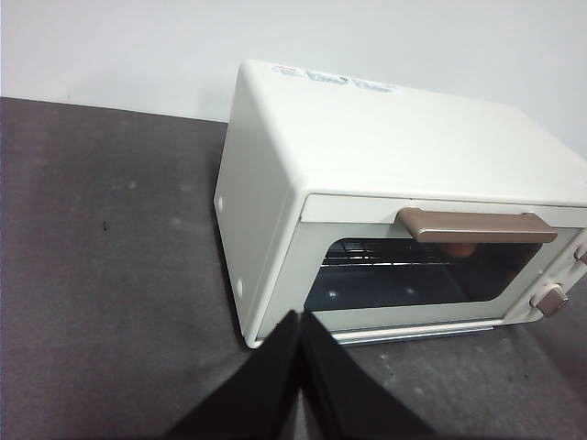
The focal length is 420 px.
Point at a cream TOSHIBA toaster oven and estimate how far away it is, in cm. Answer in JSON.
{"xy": [394, 211], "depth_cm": 29.7}
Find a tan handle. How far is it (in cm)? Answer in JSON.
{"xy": [428, 226], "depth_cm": 28.6}
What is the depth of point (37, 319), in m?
0.362
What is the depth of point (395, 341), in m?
0.456
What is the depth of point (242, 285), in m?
0.373
